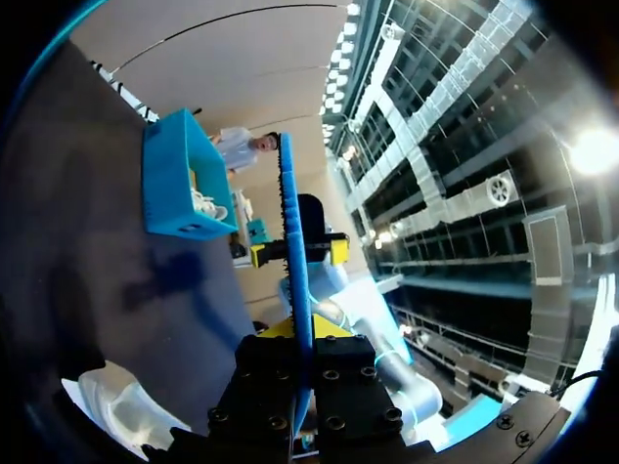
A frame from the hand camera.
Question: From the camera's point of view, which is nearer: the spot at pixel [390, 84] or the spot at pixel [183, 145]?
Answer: the spot at pixel [183, 145]

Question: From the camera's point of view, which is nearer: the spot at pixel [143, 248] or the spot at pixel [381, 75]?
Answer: the spot at pixel [143, 248]

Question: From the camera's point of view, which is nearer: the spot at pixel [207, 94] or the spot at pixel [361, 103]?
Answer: the spot at pixel [207, 94]

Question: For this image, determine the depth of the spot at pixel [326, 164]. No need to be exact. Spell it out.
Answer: two hundred eighty-three centimetres

